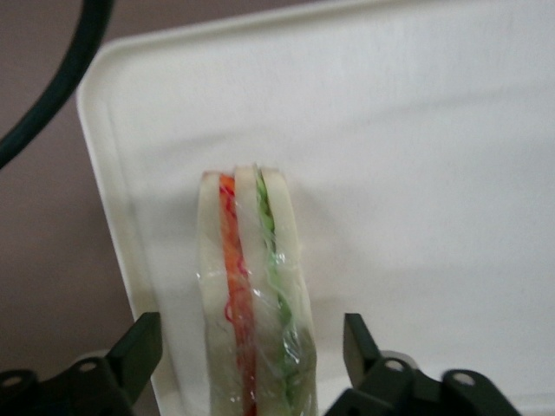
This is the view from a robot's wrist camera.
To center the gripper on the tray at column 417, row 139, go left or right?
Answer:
right
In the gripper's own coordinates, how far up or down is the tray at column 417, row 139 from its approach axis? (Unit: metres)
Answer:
up: 0.088 metres
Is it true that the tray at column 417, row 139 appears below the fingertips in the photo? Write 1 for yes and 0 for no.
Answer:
0
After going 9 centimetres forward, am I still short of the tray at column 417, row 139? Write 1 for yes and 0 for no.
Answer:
0
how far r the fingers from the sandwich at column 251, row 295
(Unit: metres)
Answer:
roughly 0.025 metres
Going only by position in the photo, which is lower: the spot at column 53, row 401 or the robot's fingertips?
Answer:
the spot at column 53, row 401
